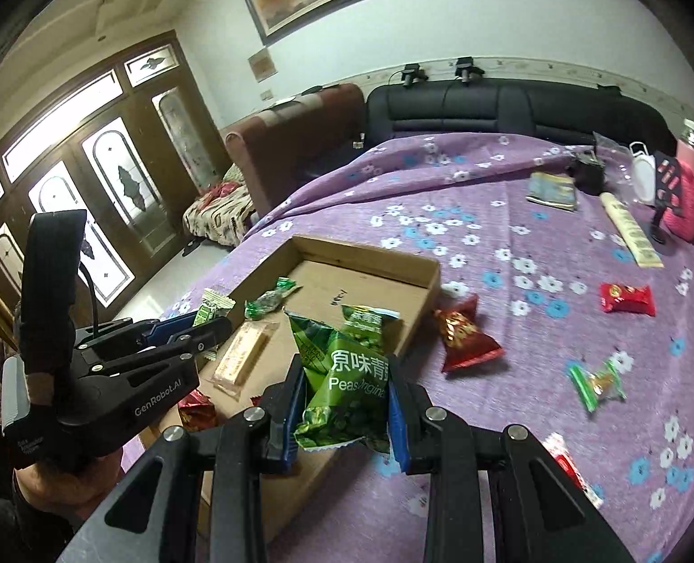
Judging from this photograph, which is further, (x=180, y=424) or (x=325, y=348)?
(x=180, y=424)

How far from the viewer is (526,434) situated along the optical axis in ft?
0.192

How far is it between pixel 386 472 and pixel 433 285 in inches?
5.97

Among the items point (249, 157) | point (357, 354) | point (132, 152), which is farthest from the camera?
point (132, 152)

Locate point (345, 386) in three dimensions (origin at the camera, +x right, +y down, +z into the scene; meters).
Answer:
(0.000, 0.033, 0.083)

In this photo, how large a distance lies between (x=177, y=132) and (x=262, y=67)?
1263 millimetres

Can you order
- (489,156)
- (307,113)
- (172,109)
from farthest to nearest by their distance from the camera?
1. (172,109)
2. (307,113)
3. (489,156)

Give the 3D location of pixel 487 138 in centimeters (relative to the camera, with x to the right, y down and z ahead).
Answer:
(30.0, -30.8, 47.8)

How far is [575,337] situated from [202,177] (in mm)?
3412

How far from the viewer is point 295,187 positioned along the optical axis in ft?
4.755

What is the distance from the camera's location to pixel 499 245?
0.911ft

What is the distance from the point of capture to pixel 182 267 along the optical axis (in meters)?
2.341

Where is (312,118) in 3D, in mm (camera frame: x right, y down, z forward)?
(-188, -907, 1342)

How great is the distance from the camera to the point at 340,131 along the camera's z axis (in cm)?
152.1

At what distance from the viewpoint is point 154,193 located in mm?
2330

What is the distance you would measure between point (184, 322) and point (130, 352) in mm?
50

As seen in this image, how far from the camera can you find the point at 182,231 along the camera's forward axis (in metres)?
2.670

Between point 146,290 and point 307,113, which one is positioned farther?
point 146,290

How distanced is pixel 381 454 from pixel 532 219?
12.79 inches

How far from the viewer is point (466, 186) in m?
0.399

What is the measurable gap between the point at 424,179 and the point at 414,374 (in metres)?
0.320

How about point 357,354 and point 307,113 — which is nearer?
point 357,354

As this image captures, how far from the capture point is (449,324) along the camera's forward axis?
19.8 cm
